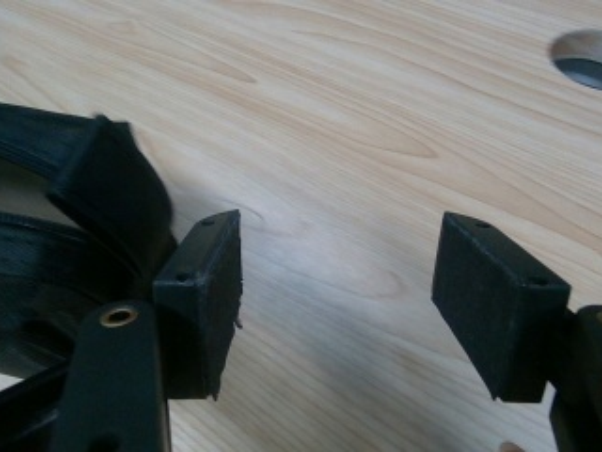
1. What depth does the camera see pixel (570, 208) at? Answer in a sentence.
The range from the camera to pixel (570, 208) is 158 mm.
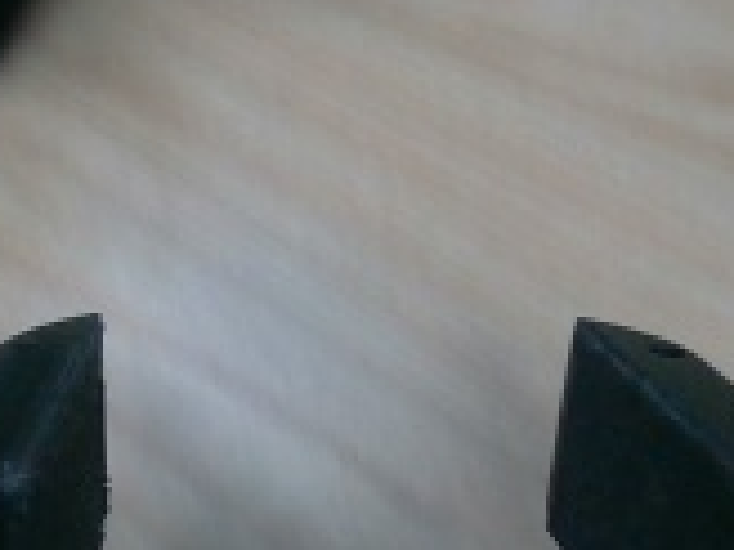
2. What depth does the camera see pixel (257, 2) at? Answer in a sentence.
The range from the camera to pixel (257, 2) is 175 mm.
